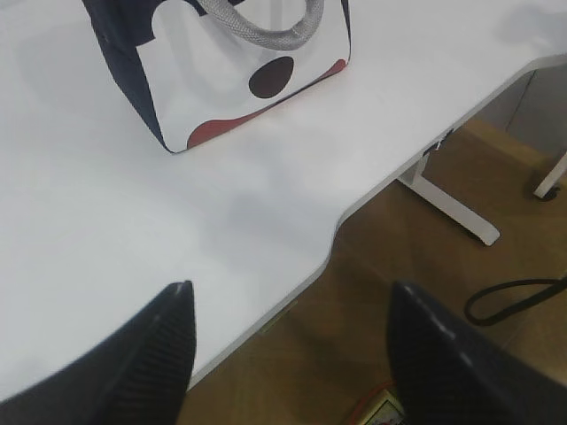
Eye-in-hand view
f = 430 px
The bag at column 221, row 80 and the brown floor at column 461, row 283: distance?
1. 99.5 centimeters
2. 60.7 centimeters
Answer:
1.
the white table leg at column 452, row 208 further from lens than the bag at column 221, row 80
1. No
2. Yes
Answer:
2.
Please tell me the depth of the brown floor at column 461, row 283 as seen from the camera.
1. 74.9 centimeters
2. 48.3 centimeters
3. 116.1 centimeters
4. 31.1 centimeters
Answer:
3.
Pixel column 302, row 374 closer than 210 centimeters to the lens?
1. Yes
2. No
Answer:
1.
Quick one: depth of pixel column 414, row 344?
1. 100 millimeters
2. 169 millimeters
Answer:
1.
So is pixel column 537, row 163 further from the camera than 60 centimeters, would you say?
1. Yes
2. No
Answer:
1.
